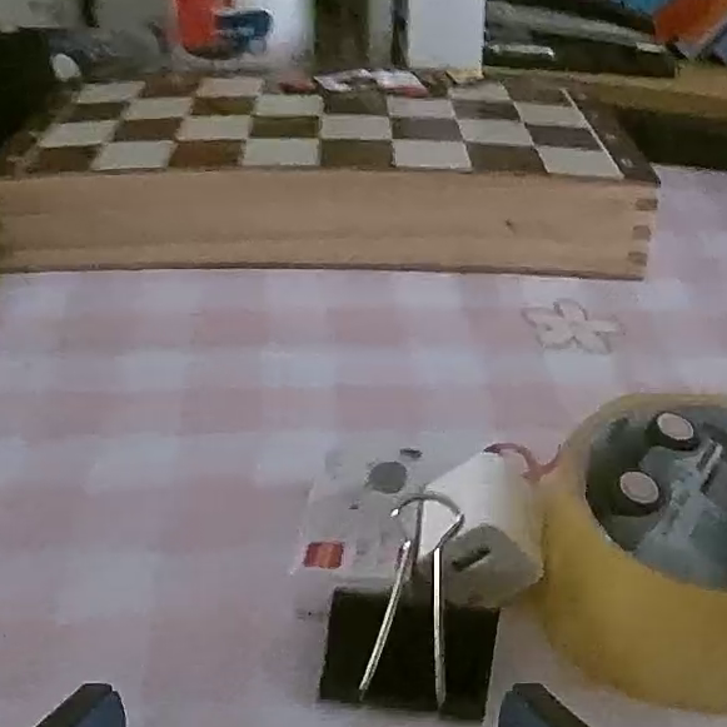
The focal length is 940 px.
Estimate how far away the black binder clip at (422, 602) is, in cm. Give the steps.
Actual span ≈ 3.8 cm
Edge pixels: (341, 590), (497, 613)
Span in pixels = √((497 - 341)² + (613 - 590)²) = 158 px
Distance = focal length × actual span / span in pixels = 940 × 3.8 / 158 = 22.6 cm
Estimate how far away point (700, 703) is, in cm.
21.6
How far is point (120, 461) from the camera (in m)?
0.29
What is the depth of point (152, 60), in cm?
53.6
